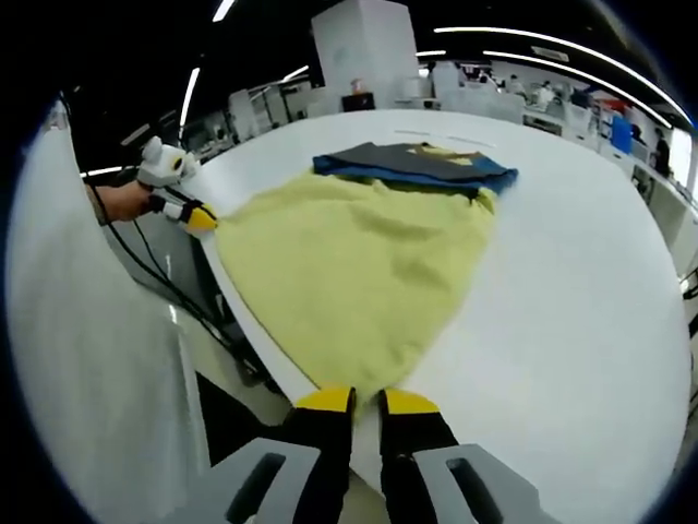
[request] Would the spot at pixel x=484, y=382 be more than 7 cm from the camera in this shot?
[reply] Yes.
